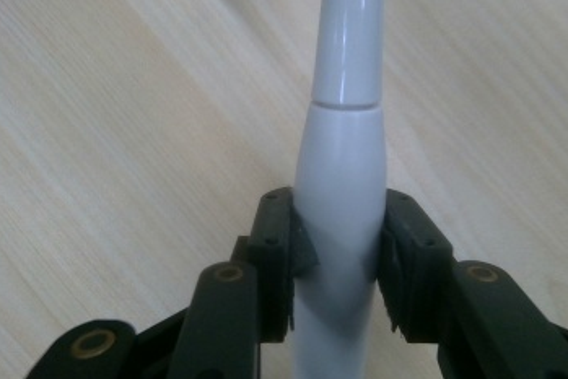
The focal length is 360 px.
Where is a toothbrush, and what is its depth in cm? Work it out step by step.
Location: (340, 166)
Edge pixels: (293, 191), (384, 191)
Size in pixels = 384 − 293 = 91 px
True size ≈ 2.2 cm
Depth = focal length × true size ÷ size in pixels = 360 × 2.2 ÷ 91 = 8.7 cm
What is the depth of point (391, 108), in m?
0.163
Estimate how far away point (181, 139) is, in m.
0.162
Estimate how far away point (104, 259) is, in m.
0.162
